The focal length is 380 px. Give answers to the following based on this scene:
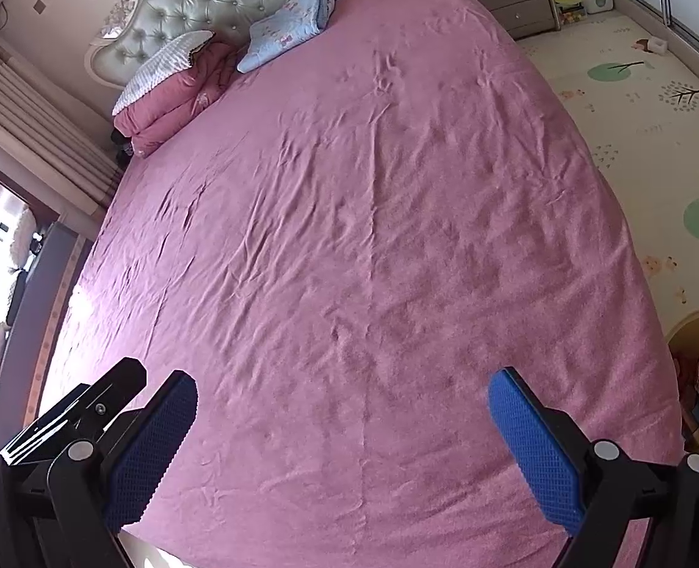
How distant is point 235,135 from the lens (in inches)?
44.96

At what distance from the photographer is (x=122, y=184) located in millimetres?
1781

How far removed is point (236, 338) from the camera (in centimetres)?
68.1

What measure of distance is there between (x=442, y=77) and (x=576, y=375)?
0.667 metres

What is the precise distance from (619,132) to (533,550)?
1277 millimetres

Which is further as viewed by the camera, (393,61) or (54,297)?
(54,297)

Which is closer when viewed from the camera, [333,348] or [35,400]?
[333,348]

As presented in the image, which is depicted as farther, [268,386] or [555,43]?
[555,43]

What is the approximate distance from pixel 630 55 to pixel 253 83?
1.653 meters

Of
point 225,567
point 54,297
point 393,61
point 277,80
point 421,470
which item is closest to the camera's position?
point 421,470

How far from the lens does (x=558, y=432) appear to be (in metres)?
0.085

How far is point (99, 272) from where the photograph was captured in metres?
1.340

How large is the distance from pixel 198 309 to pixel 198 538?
1.602ft

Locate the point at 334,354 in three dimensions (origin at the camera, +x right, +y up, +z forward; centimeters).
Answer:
(-2.2, -10.5, 55.1)

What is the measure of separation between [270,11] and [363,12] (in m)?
0.689

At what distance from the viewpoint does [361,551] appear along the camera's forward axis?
0.380 metres

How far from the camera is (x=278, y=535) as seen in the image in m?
0.446

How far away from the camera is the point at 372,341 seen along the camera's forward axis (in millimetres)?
528

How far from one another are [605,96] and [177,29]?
83.73 inches

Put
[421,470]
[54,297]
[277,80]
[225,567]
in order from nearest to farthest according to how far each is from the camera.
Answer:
1. [421,470]
2. [225,567]
3. [277,80]
4. [54,297]

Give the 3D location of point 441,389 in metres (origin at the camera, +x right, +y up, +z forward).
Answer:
(0.113, -0.132, 0.442)

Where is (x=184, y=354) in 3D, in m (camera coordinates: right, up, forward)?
(-0.357, -0.155, 0.747)

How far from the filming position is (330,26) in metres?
1.245
